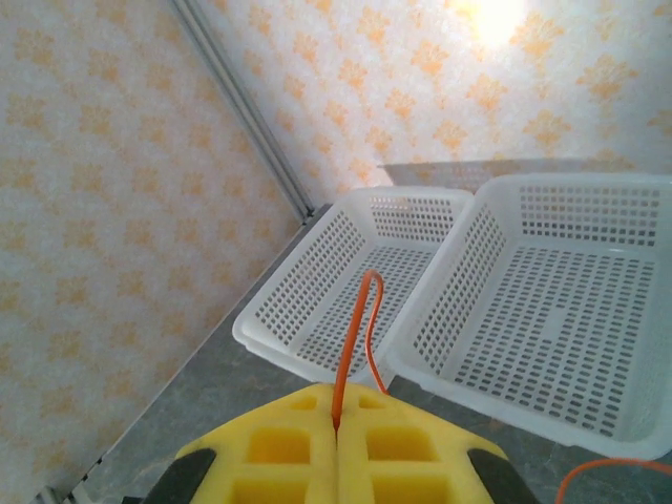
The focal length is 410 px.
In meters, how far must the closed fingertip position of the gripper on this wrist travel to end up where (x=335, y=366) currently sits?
0.525

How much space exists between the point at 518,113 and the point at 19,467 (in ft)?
3.054

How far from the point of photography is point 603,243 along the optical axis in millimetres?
555

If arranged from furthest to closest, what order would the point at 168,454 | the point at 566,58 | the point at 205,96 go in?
the point at 205,96 → the point at 168,454 → the point at 566,58

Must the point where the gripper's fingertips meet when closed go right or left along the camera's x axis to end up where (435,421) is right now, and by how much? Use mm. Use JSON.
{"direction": "right", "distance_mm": 16}

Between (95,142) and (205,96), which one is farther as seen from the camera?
(205,96)

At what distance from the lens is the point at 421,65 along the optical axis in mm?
590

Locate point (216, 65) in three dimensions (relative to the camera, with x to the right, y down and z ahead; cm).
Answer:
(-24.0, -35.5, 79.2)

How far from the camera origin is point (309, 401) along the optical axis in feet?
0.267

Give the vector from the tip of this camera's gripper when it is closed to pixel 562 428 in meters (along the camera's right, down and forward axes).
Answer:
(0.182, 0.113, 0.240)

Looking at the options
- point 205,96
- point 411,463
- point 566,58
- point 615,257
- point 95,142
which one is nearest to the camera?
point 411,463

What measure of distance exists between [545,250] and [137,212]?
2.251 ft

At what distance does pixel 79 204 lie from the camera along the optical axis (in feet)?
2.194

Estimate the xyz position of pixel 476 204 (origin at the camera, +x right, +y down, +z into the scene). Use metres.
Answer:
(0.192, -0.063, 0.580)

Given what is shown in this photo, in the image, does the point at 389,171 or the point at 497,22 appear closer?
the point at 497,22

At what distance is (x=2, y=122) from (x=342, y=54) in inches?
20.10

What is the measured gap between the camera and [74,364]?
690mm

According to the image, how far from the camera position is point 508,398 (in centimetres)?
47.0

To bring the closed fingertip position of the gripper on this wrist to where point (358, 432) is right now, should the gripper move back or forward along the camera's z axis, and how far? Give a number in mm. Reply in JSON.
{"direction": "back", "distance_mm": 24}

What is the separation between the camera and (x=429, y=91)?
61.3 centimetres

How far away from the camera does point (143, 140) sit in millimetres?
731

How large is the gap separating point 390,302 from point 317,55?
1.398ft

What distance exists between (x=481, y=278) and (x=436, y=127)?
0.824 ft

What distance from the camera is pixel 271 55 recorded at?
29.13 inches

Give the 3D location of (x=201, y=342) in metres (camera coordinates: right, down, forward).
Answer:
(-0.293, 0.199, 0.863)

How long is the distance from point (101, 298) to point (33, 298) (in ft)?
0.324
